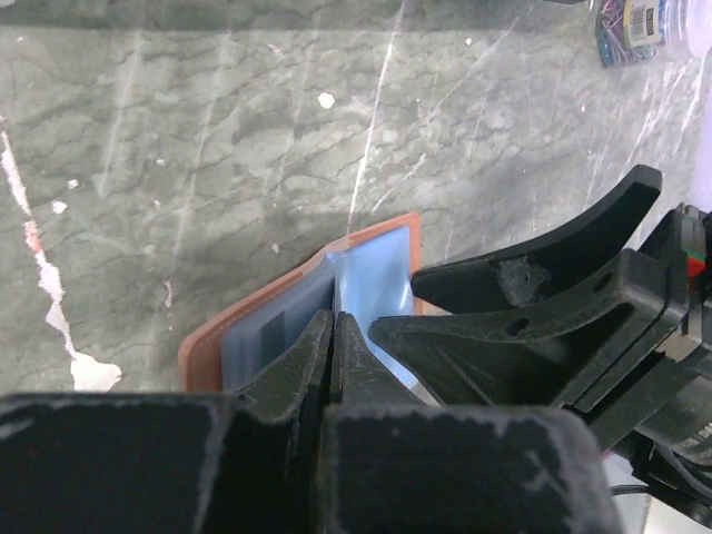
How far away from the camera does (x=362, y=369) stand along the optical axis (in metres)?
0.093

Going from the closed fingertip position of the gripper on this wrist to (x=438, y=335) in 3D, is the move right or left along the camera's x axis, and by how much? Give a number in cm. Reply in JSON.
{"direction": "right", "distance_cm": 3.3}

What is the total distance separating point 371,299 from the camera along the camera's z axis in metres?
0.213

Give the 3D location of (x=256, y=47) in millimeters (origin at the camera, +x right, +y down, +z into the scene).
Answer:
(-38, -86, 168)

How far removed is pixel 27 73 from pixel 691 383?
226 millimetres

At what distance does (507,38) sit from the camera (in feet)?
0.821

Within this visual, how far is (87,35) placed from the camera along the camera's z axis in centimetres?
13.6

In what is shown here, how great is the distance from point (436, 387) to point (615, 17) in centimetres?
28.1

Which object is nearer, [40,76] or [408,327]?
[40,76]

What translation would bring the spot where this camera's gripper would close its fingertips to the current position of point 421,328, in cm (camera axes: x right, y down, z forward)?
(2.7, 0.6, 3.5)

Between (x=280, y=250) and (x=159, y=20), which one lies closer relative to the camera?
(x=159, y=20)

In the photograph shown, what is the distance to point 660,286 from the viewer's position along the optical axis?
118 mm

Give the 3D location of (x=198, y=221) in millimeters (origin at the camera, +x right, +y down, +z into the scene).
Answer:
(-61, -19, 170)

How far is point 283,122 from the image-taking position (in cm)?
18.1

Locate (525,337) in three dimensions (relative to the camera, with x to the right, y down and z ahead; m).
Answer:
(0.057, 0.023, 0.145)

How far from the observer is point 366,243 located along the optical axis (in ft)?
0.699

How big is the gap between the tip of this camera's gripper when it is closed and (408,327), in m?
0.046

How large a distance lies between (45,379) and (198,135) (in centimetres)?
10.3

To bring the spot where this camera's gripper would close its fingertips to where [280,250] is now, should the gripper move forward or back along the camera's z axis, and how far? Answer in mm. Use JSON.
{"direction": "forward", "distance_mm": 45}

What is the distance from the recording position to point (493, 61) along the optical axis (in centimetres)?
24.8

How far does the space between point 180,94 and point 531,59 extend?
0.216 metres

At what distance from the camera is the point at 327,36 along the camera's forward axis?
184 mm

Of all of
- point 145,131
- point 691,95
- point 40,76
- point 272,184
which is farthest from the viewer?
point 691,95

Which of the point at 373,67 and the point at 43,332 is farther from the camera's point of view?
the point at 373,67

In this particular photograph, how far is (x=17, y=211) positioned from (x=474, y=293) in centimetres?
19.0

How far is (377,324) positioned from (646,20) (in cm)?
26.6

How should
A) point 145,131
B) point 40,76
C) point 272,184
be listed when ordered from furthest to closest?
point 272,184, point 145,131, point 40,76
